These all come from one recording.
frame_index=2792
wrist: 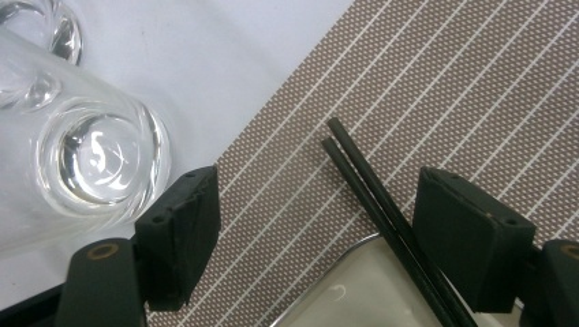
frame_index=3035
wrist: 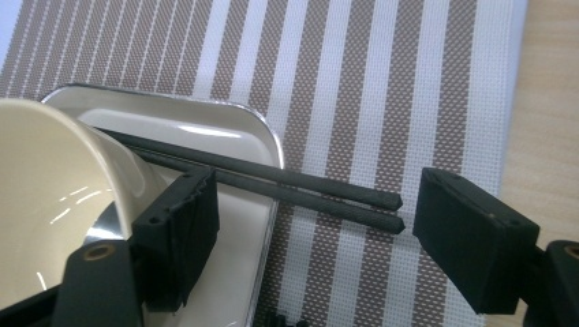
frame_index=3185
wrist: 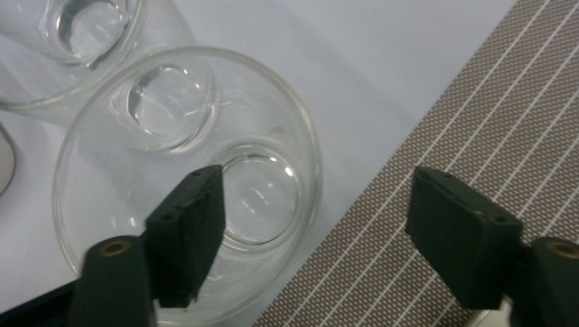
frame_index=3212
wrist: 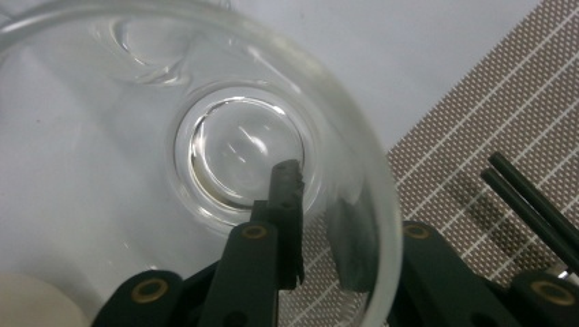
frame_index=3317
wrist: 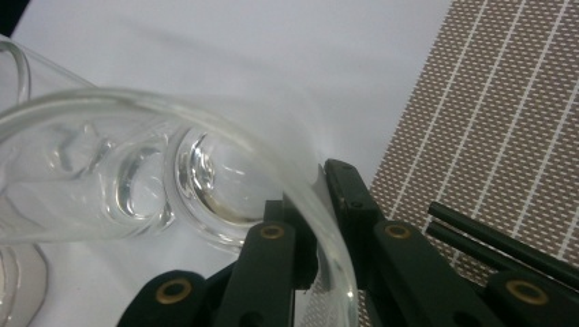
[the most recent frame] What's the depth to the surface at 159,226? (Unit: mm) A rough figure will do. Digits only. 148
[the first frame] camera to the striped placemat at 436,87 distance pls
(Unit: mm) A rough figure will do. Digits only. 127
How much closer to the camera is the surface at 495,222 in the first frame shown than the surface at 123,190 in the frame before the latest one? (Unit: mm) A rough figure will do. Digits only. 82
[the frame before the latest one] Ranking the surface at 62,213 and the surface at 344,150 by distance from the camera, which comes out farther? surface at 62,213
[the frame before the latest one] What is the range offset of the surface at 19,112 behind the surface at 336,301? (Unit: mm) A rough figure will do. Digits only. 33
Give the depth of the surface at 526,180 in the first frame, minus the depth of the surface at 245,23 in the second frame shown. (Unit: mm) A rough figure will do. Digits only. -41
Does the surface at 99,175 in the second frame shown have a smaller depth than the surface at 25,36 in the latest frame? yes
